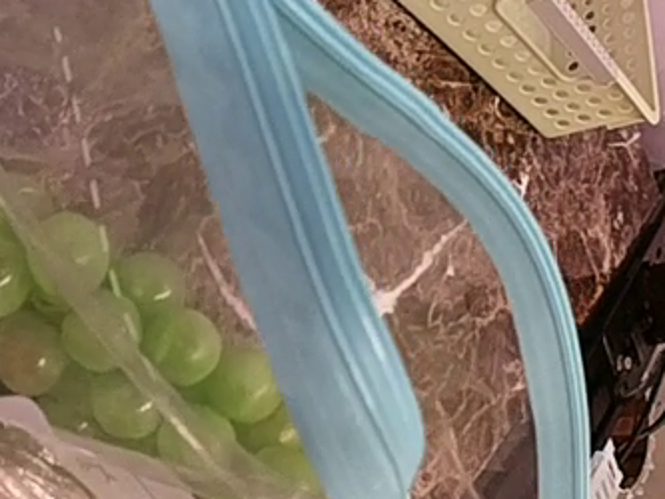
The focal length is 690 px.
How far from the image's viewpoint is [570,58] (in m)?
0.355

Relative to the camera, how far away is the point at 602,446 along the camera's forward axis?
0.443m

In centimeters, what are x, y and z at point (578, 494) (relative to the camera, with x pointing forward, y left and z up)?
(14.4, -5.5, -5.7)

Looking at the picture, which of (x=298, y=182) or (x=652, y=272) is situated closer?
(x=298, y=182)

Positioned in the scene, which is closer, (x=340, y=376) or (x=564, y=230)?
(x=340, y=376)

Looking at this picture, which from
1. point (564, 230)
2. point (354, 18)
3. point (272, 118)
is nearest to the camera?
point (272, 118)

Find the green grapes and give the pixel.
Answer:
(38,310)

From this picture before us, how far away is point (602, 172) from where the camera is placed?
0.514 m

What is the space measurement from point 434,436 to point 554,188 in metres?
0.210

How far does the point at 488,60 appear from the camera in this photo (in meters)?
0.382

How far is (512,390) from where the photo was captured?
0.376 metres

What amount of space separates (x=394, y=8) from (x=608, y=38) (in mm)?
182

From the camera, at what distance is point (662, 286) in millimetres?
490

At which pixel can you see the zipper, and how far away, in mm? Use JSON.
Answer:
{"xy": [266, 70], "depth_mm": 68}

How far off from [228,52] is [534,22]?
31.1 centimetres

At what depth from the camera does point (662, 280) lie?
0.493 meters

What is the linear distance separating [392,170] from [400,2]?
97 mm

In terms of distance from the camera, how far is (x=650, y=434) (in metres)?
0.494

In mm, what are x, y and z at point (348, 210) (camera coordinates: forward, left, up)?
(307, -7, 17)
